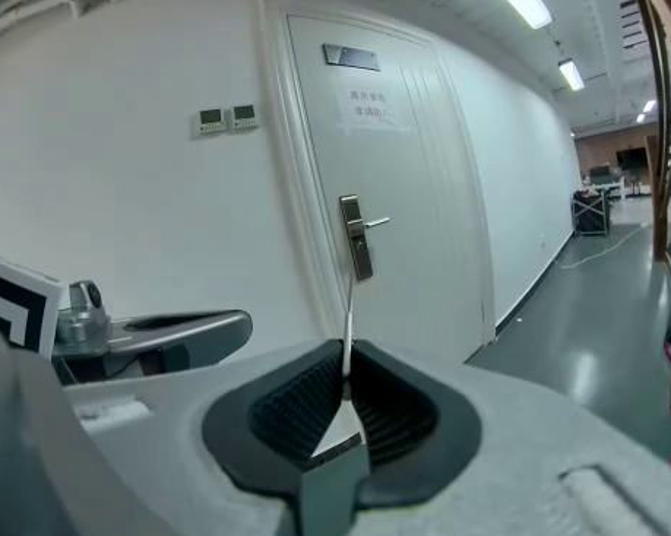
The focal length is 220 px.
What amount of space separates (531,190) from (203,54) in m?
2.372

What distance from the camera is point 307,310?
77.8cm

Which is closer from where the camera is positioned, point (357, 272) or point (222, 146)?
point (222, 146)

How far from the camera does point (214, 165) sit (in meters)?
0.584

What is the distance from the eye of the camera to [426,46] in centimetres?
81.7

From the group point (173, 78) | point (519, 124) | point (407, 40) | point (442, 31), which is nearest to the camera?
point (173, 78)

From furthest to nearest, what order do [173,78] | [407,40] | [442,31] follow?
[442,31]
[407,40]
[173,78]

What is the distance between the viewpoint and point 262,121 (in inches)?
24.11

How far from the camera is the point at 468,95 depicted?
3.261 ft

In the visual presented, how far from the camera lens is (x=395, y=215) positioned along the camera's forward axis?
0.876m

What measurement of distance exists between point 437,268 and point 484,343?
0.779m

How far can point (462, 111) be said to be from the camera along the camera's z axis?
0.948m

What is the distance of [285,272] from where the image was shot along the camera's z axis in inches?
28.73

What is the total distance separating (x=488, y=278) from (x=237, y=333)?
1436 mm

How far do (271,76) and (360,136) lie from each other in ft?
1.330

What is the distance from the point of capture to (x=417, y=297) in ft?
3.228

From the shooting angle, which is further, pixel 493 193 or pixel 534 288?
pixel 534 288

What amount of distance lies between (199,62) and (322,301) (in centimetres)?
94.7

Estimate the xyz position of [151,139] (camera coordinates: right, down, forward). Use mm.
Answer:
(-570, -360, 491)

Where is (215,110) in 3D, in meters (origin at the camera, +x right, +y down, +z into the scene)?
(-0.394, -0.483, 0.546)

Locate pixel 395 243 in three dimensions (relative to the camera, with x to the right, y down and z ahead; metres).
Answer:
(0.249, -0.100, 0.893)

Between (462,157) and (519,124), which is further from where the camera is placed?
(519,124)

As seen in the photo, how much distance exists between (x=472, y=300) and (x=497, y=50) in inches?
91.17
